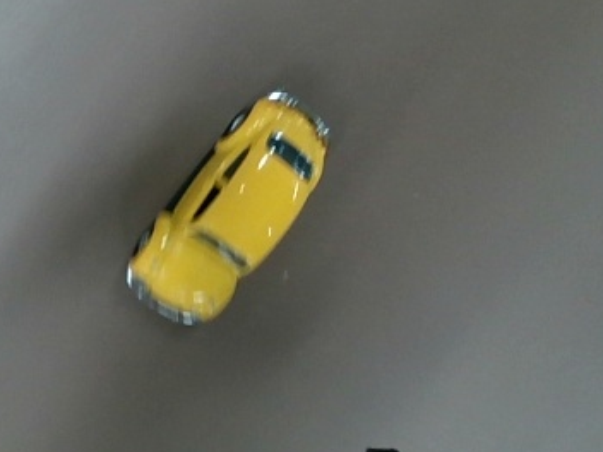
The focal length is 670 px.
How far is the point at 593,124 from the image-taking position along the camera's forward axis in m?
0.380

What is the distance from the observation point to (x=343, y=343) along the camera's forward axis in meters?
0.355

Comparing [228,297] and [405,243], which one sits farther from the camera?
[405,243]

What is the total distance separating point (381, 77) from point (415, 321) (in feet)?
0.429

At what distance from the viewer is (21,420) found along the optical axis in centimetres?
30.1

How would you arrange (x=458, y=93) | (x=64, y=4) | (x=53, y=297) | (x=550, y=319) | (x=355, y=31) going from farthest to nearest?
1. (x=550, y=319)
2. (x=458, y=93)
3. (x=355, y=31)
4. (x=53, y=297)
5. (x=64, y=4)

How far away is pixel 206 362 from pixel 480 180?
0.170 metres

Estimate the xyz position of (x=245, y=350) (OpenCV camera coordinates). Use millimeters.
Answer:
(-29, 62, 336)

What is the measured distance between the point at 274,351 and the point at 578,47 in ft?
0.734

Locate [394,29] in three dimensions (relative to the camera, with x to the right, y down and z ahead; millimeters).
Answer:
(44, -94, 324)

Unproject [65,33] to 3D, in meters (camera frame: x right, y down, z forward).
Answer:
(-0.100, -0.082, 0.269)

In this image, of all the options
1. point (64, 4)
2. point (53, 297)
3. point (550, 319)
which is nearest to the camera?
point (64, 4)

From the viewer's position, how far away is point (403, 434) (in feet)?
1.256

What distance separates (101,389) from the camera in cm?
31.2

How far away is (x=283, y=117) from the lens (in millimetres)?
289

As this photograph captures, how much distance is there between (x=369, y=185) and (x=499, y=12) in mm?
108

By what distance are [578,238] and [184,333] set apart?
0.227 m

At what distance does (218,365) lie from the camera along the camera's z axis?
0.332m

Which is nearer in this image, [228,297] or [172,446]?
[228,297]

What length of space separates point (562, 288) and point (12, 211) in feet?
0.988

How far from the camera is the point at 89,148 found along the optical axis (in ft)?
0.934

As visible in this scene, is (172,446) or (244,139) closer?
(244,139)

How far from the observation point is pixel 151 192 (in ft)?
0.985
